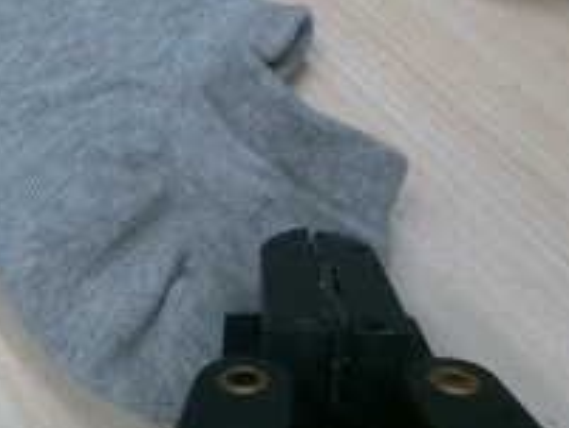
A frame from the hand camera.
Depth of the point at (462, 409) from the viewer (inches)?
2.5 in
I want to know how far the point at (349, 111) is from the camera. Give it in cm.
13.3 cm
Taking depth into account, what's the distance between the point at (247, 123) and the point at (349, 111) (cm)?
3.3 cm
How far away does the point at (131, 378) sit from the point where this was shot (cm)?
9.1 cm
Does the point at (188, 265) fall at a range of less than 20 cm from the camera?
yep
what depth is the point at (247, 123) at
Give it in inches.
4.3 in
